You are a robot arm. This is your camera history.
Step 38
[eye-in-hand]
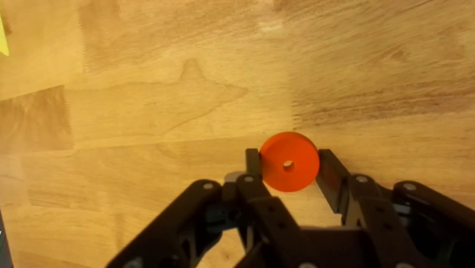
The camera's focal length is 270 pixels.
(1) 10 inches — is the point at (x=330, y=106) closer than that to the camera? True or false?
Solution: true
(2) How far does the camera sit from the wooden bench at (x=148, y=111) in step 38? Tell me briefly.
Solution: 10.5 inches, roughly.
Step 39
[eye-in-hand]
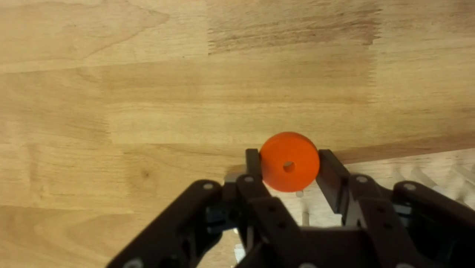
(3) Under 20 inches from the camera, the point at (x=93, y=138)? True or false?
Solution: true
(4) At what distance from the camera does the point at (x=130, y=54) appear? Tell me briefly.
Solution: Depth: 10.0 inches.
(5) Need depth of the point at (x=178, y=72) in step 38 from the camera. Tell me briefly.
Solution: 9.6 inches, roughly.
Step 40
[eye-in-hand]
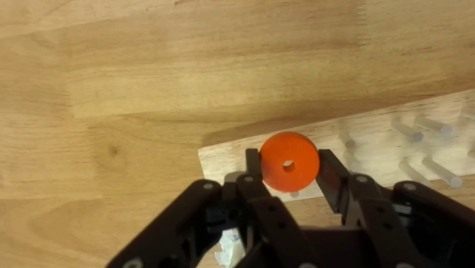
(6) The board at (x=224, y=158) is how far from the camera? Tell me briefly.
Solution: 8.4 inches.
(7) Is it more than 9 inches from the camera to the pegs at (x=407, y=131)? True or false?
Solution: false
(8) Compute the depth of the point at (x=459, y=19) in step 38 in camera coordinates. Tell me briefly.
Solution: Somewhere near 6.0 inches.
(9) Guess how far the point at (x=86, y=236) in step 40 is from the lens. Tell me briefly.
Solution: Close to 10.7 inches.
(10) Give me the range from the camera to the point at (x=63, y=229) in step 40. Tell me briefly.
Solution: It's 10.9 inches away.
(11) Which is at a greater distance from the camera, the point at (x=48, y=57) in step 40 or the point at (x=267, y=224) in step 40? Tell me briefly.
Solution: Farther: the point at (x=48, y=57) in step 40
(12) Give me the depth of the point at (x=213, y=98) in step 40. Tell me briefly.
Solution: 8.5 inches.
